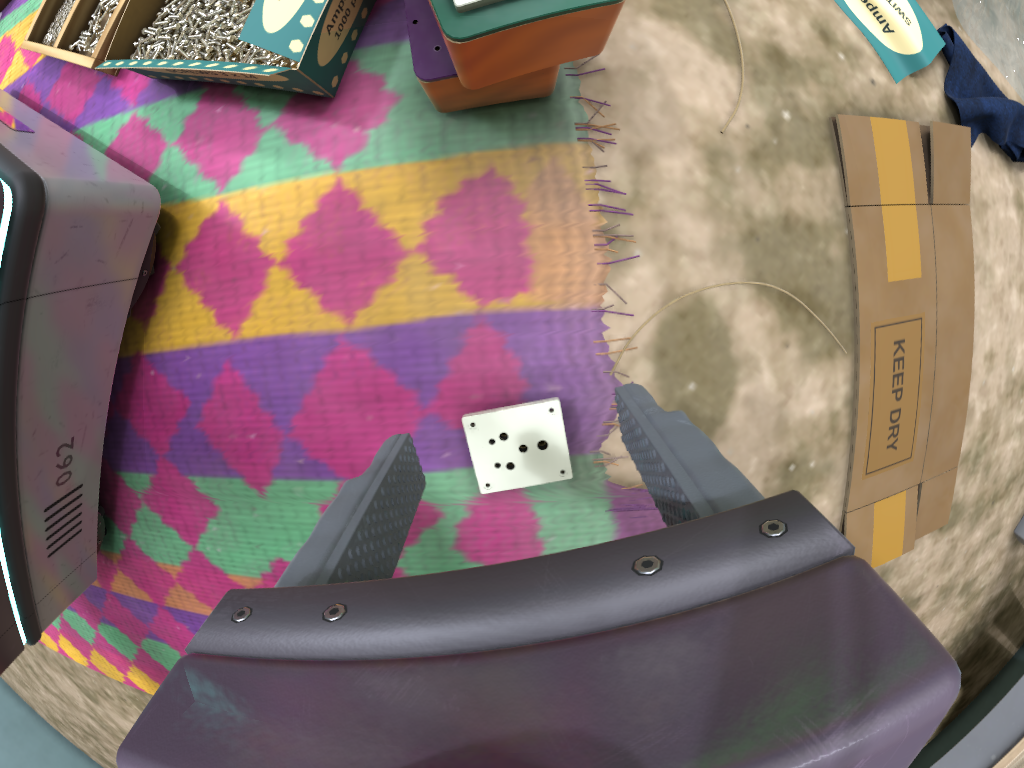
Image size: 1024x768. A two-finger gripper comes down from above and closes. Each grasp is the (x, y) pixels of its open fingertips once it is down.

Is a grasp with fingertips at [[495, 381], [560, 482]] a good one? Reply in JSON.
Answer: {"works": true}

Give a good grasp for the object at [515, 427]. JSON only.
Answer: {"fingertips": [[458, 447], [579, 425]]}

